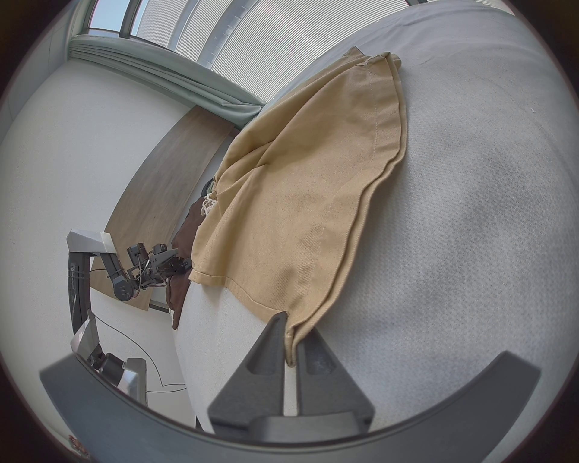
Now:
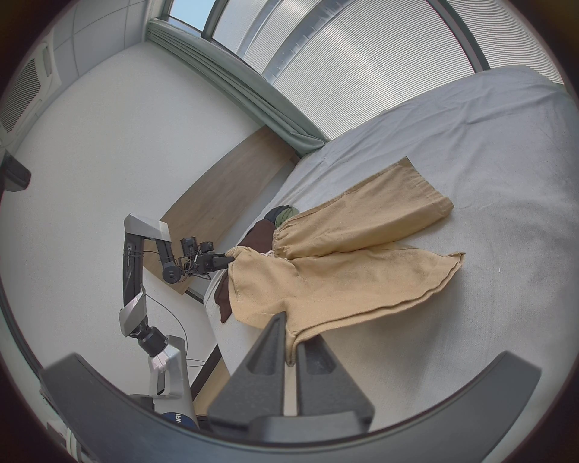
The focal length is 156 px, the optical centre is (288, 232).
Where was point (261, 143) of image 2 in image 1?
[193, 124]
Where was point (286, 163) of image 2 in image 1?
[225, 139]
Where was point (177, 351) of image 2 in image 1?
[135, 374]
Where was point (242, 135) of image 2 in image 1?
[171, 121]
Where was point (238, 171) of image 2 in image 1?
[173, 159]
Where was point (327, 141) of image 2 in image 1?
[265, 105]
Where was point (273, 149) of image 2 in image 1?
[208, 127]
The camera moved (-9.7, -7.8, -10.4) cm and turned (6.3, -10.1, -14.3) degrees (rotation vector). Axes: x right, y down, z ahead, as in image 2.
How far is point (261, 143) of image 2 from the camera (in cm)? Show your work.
Same point in image 1: (193, 124)
Lens distortion: too large to triangulate
Depth ≈ 123.4 cm
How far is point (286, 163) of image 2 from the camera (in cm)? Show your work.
Same point in image 1: (225, 139)
Lens distortion: too large to triangulate
Depth ≈ 133.9 cm
